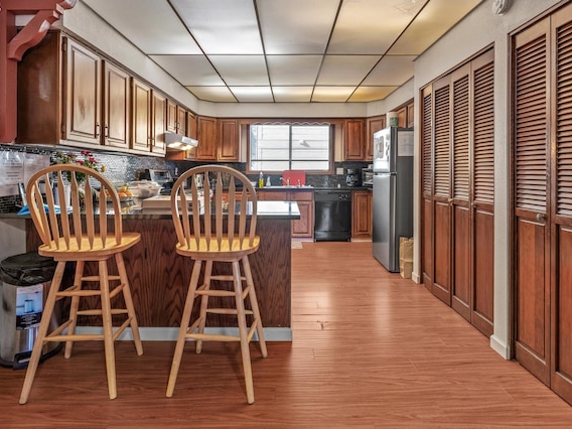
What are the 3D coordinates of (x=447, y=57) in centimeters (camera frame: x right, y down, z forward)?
(133, -129, 345)

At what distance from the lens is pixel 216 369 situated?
2256 mm

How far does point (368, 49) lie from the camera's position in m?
4.02

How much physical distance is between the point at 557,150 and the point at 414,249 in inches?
89.7

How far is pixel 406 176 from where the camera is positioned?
452 cm

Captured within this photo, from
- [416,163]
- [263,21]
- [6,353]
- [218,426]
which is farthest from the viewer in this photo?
[416,163]

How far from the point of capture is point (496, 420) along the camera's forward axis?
5.90 feet

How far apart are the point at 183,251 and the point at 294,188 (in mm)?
4715

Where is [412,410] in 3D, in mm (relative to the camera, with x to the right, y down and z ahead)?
(565, 876, 1869)

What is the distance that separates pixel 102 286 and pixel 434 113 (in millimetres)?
3055

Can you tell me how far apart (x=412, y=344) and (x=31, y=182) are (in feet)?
7.55

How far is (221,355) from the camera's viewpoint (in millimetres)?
2422

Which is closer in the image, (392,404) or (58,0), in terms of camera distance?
(392,404)

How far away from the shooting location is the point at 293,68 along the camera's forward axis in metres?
4.73

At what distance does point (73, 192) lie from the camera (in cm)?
194

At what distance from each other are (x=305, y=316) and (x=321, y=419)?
1.36 meters

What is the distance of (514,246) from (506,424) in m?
1.04

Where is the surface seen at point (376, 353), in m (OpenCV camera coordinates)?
(0.54, 0.83, 2.48)

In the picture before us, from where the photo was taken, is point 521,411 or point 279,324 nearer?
point 521,411

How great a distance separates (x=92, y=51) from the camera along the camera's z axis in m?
2.98

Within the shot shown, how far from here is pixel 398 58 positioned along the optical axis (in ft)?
14.2

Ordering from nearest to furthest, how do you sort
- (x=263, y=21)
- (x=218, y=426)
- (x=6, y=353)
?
1. (x=218, y=426)
2. (x=6, y=353)
3. (x=263, y=21)

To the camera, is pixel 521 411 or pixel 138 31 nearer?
pixel 521 411
